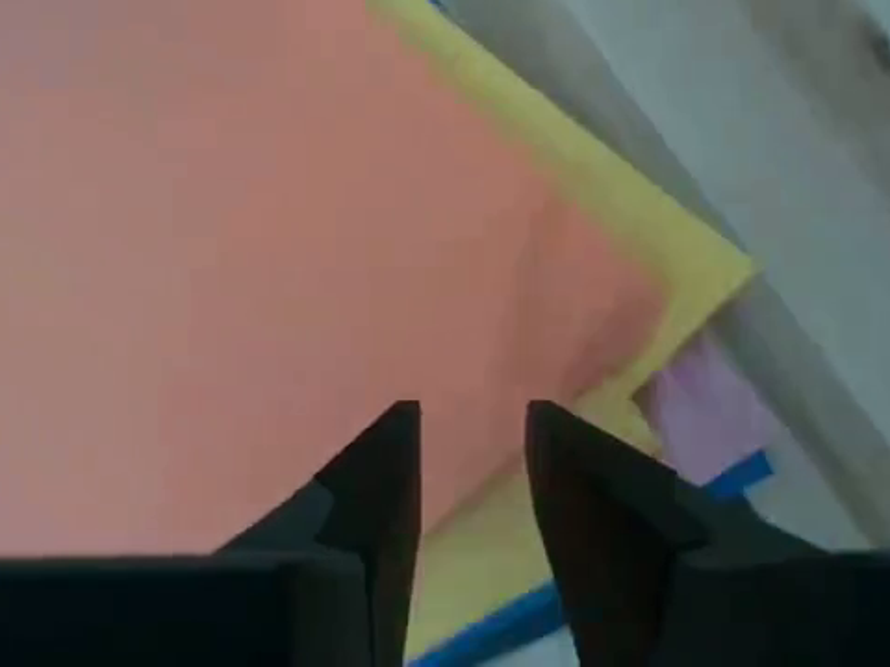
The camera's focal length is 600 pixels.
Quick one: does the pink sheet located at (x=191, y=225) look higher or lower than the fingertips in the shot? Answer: Higher
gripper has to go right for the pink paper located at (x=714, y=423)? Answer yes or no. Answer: Yes
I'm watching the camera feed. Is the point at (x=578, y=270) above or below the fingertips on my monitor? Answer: Above
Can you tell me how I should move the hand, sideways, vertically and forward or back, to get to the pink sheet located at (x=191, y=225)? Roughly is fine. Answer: 76 mm left, 26 mm up, 71 mm forward
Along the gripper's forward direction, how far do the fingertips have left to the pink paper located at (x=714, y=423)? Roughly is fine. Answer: 14 mm
